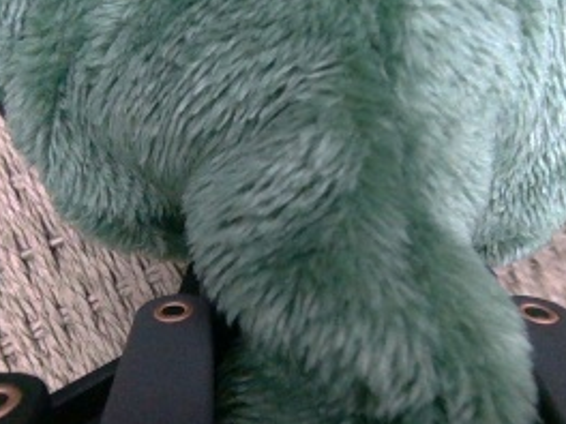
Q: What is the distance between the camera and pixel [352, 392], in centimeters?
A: 6.1
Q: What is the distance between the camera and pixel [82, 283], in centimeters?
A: 16.2
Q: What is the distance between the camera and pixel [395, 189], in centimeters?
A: 6.7
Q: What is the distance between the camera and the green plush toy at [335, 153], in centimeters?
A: 6.6
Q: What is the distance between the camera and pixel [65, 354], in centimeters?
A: 15.7
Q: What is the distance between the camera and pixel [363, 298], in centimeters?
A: 6.2
